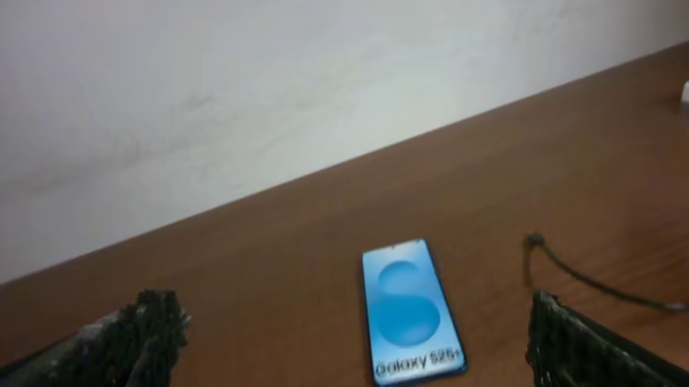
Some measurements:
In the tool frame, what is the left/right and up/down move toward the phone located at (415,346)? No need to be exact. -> In the end effector's frame, pointing the fingers straight at the phone located at (415,346) calls for a shift of 4 centimeters to the right and 18 centimeters down.
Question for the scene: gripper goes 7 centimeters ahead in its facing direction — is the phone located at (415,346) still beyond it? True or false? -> true
